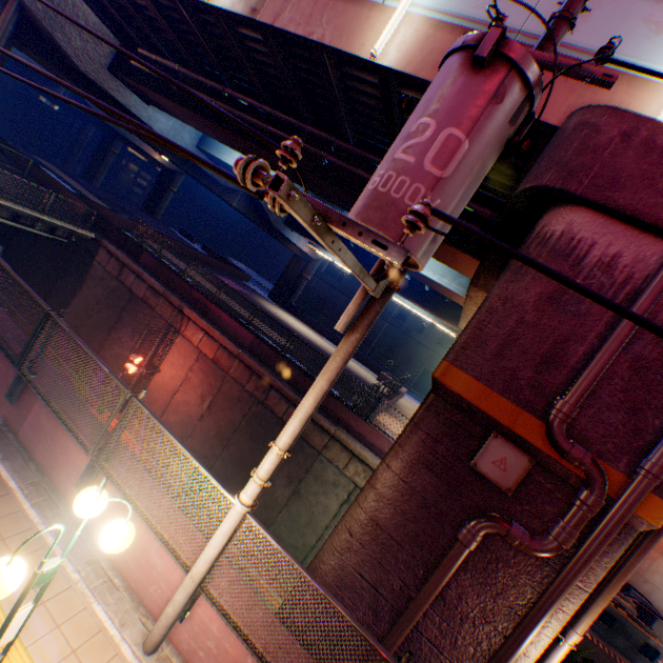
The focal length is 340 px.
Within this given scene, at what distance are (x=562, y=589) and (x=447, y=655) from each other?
6.32 ft

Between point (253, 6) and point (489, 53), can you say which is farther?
point (253, 6)

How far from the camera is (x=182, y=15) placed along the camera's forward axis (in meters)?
9.59

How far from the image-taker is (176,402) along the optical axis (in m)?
17.8

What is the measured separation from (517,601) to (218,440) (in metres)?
14.7

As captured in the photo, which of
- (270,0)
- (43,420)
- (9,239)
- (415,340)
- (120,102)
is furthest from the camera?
(415,340)

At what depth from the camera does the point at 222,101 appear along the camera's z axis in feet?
40.6

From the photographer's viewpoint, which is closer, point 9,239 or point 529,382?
point 529,382

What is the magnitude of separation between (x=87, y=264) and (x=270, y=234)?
15.4 metres

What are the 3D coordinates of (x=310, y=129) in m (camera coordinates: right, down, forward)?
(-0.65, -6.36, 10.61)

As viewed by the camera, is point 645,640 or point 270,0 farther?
point 645,640

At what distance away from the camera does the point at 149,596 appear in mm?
4617

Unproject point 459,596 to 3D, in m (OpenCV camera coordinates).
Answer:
(1.80, 3.73, 4.75)

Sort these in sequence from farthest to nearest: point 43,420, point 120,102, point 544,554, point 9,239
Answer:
1. point 9,239
2. point 120,102
3. point 43,420
4. point 544,554

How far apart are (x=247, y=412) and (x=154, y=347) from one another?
5.88 meters

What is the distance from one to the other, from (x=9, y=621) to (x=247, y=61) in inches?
498

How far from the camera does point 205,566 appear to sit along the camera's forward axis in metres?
4.07

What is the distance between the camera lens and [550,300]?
4684 mm

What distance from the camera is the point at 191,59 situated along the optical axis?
11.9 meters

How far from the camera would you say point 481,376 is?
4878mm

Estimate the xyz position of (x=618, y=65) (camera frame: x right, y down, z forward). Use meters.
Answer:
(2.63, -2.44, 3.07)

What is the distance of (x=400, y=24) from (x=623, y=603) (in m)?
19.9

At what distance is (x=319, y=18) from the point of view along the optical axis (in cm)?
726
